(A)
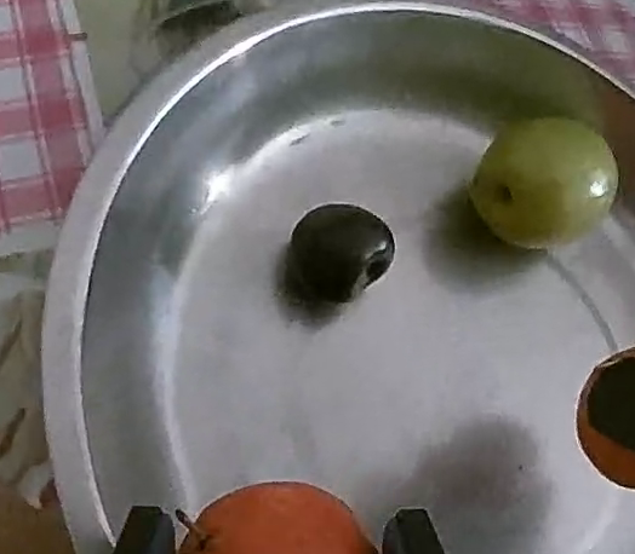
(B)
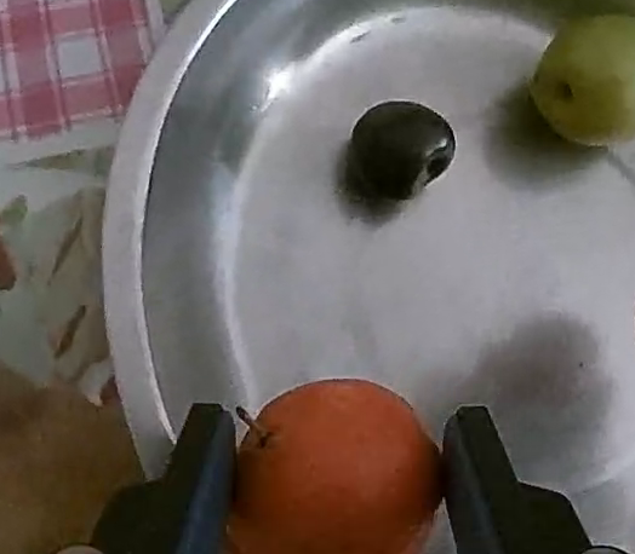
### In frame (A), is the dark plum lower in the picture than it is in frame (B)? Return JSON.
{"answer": "yes"}

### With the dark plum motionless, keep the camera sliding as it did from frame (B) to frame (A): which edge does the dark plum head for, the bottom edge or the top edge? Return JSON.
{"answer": "the bottom edge"}

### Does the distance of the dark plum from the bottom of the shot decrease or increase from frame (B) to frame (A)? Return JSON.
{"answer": "decrease"}

